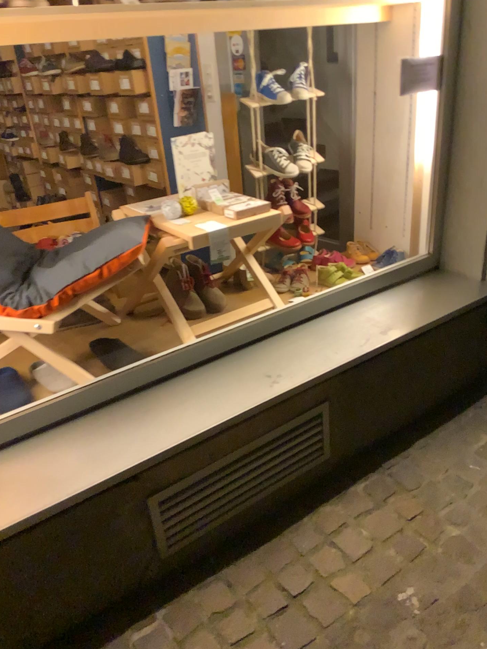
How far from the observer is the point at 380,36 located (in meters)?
2.10

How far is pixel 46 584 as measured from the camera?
1322 mm

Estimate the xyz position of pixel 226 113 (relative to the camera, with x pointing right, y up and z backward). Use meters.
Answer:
(-0.10, 1.22, -3.10)

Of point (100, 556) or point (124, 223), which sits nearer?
point (100, 556)

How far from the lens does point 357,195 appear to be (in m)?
2.45

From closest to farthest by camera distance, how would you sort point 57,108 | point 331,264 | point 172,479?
point 172,479, point 331,264, point 57,108

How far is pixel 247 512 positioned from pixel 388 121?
1634 mm

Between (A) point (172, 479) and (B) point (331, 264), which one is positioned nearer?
(A) point (172, 479)

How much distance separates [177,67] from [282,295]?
164 cm

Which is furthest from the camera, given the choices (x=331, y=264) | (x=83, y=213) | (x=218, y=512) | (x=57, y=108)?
(x=57, y=108)

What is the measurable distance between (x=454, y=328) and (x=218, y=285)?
0.94 m

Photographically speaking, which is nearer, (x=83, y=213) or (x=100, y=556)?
(x=100, y=556)

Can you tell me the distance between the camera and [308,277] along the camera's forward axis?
225 centimetres

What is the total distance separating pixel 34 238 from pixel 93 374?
1.04 meters

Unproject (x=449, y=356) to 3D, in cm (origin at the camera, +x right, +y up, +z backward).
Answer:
(78, -12, -204)

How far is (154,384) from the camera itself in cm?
163

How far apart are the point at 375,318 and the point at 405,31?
110 centimetres

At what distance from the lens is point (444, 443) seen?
6.28 ft

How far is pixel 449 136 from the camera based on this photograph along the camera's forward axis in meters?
2.04

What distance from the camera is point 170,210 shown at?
70.6 inches

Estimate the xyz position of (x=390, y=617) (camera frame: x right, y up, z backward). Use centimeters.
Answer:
(37, -74, -138)

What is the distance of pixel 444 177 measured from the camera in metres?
2.11

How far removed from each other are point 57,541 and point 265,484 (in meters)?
0.63
